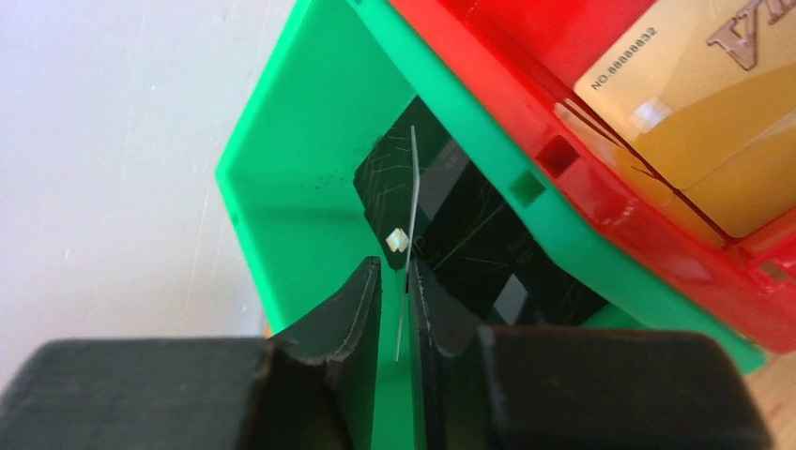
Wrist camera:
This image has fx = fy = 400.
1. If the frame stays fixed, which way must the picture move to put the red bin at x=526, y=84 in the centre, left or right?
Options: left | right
left
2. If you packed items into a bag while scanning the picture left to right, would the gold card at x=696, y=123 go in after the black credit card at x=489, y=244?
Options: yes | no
yes
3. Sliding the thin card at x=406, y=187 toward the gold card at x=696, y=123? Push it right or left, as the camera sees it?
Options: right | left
right
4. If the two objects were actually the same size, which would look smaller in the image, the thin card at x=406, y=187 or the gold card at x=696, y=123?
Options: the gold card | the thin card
the thin card
